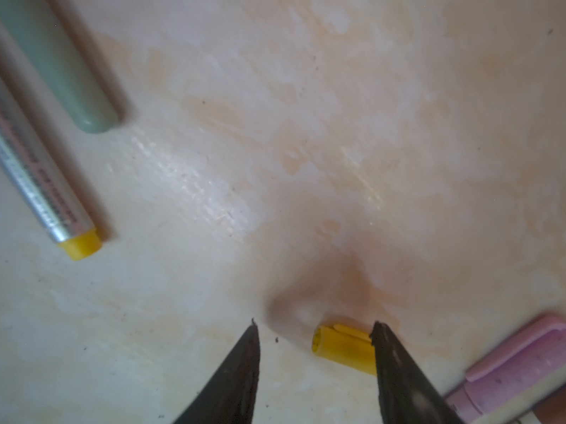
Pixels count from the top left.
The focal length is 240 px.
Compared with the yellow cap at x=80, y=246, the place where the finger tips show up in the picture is lower.
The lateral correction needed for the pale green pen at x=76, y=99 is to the left.
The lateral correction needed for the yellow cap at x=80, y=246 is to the left.
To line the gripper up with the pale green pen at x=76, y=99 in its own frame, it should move 0.065 meters to the left and 0.082 meters up.
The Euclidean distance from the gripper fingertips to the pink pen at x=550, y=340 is 0.107 meters.
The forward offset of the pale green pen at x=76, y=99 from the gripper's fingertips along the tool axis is 0.009 meters.
